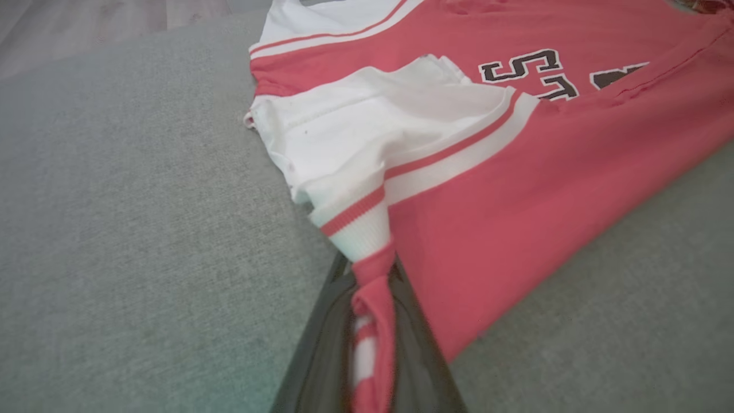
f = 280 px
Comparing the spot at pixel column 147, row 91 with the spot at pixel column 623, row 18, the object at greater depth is the spot at pixel column 623, row 18.
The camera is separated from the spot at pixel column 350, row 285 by 3 inches.
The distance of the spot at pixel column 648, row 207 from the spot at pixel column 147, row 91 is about 12 inches.
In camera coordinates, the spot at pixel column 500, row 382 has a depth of 4 inches.
